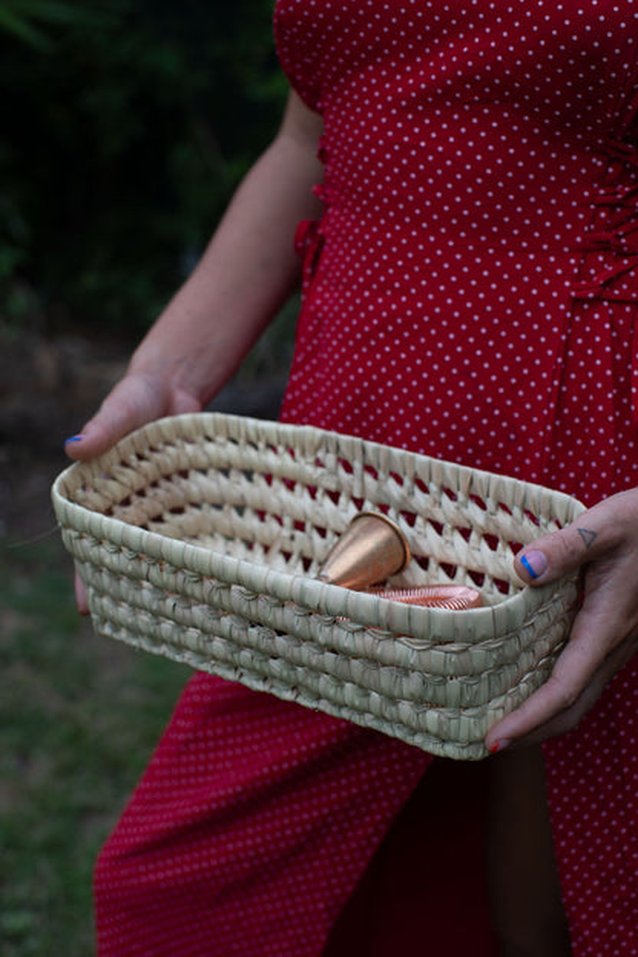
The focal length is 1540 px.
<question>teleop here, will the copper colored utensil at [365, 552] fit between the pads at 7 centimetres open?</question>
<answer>Yes</answer>
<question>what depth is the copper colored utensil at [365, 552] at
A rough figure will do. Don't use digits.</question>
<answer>Eighty-nine centimetres</answer>
